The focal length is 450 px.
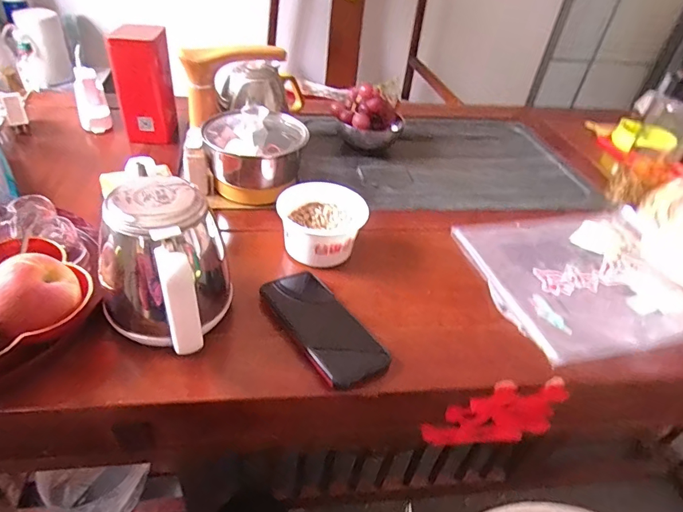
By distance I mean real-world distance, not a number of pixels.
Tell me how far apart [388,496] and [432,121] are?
86.4cm

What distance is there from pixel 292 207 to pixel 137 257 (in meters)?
0.243

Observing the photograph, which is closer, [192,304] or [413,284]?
[192,304]

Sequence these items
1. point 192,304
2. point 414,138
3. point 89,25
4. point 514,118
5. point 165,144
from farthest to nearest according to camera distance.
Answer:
point 89,25, point 514,118, point 414,138, point 165,144, point 192,304

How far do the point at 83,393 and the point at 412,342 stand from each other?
354 millimetres

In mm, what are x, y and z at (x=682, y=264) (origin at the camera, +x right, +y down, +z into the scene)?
(464, 11, 654)

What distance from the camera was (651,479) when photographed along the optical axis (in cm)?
121.1

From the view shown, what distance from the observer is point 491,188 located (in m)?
0.817

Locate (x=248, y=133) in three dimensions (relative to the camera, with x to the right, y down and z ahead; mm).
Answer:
(-147, -194, 695)

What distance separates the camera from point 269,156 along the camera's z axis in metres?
0.648

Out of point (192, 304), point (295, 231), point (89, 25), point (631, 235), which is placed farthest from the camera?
point (89, 25)

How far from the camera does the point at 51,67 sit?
140.0cm

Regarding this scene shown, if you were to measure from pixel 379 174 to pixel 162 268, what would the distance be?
20.50 inches

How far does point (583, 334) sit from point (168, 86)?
2.626 ft

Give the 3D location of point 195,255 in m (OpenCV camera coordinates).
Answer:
(-0.148, -0.001, 0.440)

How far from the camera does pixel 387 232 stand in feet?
2.181

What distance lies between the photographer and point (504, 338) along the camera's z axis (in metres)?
0.531

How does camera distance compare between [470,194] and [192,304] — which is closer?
[192,304]

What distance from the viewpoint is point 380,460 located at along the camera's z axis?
3.140ft

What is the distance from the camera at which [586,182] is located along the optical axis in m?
0.872

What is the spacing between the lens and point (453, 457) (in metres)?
1.022

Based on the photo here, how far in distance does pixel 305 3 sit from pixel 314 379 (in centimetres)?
161.1

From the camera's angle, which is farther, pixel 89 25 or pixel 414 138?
pixel 89 25
